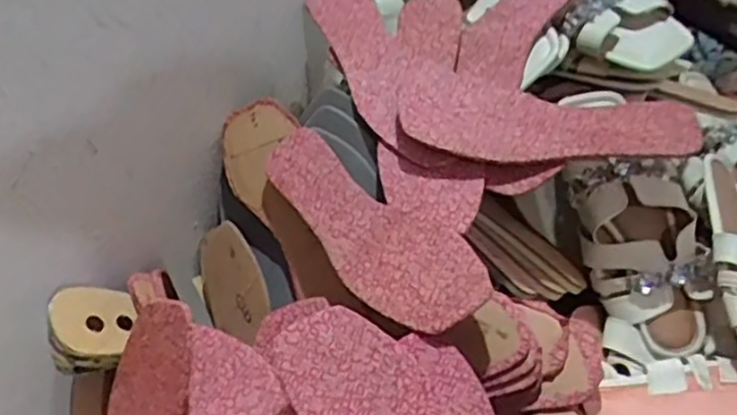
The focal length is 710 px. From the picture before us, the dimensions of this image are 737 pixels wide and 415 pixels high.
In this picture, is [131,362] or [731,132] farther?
[731,132]

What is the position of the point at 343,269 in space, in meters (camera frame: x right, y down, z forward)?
(-0.020, 0.049, 0.555)

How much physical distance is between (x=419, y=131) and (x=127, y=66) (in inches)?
9.46

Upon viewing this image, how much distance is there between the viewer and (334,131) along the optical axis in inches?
24.95

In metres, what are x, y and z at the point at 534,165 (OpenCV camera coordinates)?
(0.134, -0.033, 0.573)

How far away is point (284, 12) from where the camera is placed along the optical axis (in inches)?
27.80

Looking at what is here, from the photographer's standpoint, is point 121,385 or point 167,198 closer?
point 121,385

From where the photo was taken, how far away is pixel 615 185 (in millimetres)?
599

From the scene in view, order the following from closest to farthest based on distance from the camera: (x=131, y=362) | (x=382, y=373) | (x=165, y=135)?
(x=382, y=373), (x=131, y=362), (x=165, y=135)

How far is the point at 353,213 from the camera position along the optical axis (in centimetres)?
57.6

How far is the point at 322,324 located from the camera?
502 mm

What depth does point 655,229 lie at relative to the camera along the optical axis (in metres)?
0.631

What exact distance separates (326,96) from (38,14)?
0.245m

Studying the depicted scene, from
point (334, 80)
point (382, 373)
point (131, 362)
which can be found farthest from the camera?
point (334, 80)

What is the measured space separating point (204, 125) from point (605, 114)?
1.165 ft

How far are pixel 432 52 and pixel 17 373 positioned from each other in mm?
450

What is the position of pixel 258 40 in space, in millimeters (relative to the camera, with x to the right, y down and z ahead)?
(-107, -161, 689)

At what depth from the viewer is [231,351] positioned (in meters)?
0.555

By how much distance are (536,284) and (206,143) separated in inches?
12.95

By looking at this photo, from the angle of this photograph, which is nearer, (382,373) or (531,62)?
(382,373)

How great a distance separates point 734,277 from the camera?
574 millimetres

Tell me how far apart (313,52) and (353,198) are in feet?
0.711

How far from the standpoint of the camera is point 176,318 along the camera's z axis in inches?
20.77
